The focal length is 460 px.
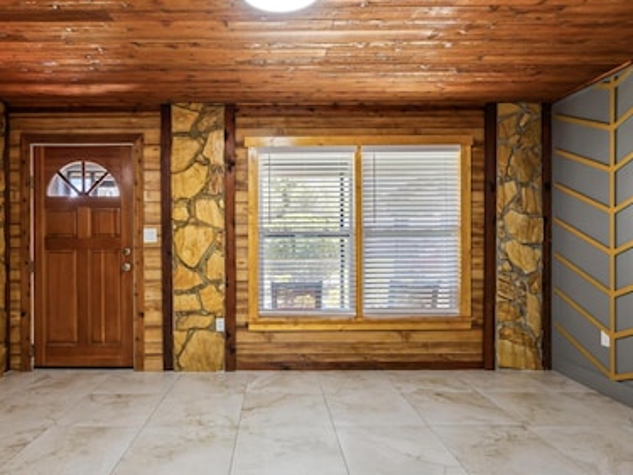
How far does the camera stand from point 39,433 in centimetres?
287

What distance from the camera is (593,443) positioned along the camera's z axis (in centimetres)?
287

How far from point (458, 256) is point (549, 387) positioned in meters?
1.37

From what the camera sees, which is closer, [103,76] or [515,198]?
[103,76]

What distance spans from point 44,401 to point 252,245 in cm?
213

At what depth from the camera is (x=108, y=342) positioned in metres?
4.37

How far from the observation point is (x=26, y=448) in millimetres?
2648

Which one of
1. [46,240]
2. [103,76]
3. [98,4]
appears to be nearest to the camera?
[98,4]

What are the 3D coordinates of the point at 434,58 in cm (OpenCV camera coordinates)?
(84, -129, 336)

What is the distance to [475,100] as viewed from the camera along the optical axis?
4.42m

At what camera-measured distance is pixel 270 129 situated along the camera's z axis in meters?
4.43

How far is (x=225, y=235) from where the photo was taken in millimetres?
4404

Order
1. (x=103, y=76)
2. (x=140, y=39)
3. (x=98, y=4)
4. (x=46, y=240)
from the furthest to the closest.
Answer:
1. (x=46, y=240)
2. (x=103, y=76)
3. (x=140, y=39)
4. (x=98, y=4)

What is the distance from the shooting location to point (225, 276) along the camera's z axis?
440cm

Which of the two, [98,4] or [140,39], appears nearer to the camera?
[98,4]

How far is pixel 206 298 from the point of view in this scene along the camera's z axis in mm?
4387

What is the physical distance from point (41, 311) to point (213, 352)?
1.72 meters

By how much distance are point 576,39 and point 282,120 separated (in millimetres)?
2436

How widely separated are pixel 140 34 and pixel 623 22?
293 cm

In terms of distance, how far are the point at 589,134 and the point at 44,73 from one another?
445 centimetres

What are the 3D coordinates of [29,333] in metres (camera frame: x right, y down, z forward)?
(-2.77, 0.93, 4.29)

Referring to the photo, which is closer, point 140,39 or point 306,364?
point 140,39

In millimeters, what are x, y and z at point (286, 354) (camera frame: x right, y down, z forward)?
(-304, 1130, 4435)
